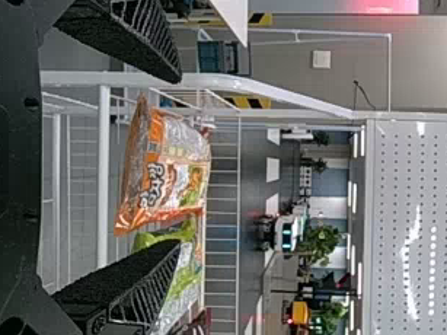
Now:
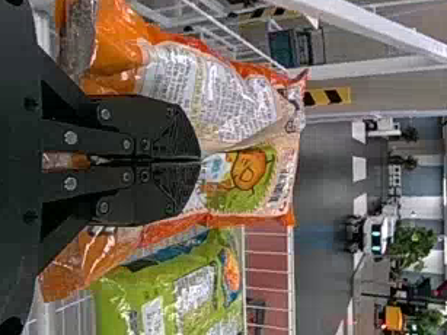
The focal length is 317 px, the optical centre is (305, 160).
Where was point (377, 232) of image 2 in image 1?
[288, 230]
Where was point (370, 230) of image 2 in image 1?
[281, 229]
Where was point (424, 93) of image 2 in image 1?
hidden
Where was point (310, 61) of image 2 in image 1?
[236, 70]
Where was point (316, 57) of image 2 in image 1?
[241, 67]
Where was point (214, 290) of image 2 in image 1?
[191, 260]
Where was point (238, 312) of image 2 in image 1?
[199, 281]
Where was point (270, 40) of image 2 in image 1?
[199, 47]
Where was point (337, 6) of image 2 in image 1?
[285, 95]
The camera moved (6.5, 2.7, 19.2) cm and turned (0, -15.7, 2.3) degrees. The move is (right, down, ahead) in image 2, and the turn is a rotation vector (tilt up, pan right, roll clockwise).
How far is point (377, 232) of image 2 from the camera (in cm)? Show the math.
Same point in image 1: (288, 230)
Lens distortion: small
With the camera's turn undone = (288, 230) rotated by (0, 15.7, -2.3) degrees = (379, 231)
Shift in x = 379 - 377 = 2 px, too small to triangulate
Estimated depth ≈ 572.7 cm
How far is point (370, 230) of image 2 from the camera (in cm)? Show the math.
Same point in image 1: (281, 229)
Lens distortion: small
With the camera's turn undone = (281, 229) rotated by (0, 15.7, -2.3) degrees = (372, 229)
Shift in x = 372 - 370 = 2 px, too small to triangulate
Estimated depth ≈ 577.6 cm
